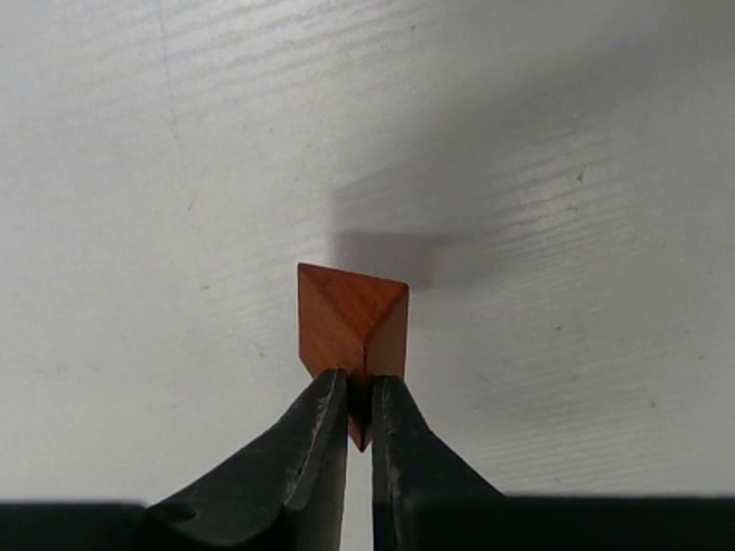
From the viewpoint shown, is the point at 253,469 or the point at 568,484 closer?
the point at 253,469

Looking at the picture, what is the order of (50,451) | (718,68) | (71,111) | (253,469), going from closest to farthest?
(253,469) < (718,68) < (71,111) < (50,451)

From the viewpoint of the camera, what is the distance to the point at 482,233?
18.2cm

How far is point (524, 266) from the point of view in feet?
0.603

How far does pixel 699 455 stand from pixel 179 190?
0.174m

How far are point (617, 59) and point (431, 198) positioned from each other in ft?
0.184

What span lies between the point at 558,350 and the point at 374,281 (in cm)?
6.9

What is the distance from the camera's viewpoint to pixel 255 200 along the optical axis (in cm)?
18.6

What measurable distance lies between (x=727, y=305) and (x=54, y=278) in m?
0.195

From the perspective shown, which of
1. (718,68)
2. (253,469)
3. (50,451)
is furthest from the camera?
(50,451)

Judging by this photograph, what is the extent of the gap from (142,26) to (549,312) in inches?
5.15

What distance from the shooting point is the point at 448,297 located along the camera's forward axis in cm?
19.1

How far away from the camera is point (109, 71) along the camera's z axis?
0.177 m

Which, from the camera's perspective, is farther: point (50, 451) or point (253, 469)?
point (50, 451)

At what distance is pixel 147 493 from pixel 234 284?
0.092 m

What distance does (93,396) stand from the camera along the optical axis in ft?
0.724

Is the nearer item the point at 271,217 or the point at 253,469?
the point at 253,469

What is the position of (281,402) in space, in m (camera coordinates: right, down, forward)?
(-0.027, 0.040, 0.212)

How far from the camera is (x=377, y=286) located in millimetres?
152

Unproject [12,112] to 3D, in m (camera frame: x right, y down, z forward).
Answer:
(-0.095, -0.044, 0.185)

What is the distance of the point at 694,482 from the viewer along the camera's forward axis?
0.674ft

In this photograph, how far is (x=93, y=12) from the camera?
6.76 inches

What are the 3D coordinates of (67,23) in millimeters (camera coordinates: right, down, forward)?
(-75, -63, 174)
